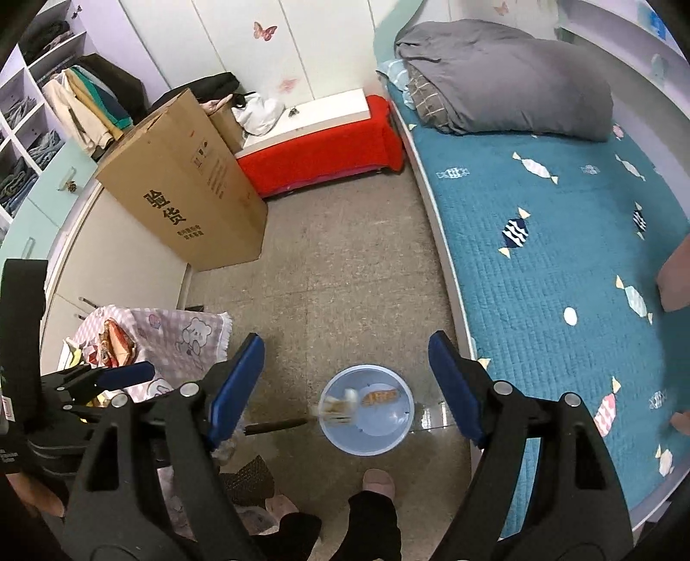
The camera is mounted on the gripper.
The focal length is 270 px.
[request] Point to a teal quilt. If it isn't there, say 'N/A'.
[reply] x=552, y=242
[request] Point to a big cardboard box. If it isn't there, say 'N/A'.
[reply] x=190, y=194
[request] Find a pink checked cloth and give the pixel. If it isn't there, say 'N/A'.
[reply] x=181, y=337
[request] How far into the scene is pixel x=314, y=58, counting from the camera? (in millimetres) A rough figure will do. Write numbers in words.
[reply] One thousand thirty-nine millimetres.
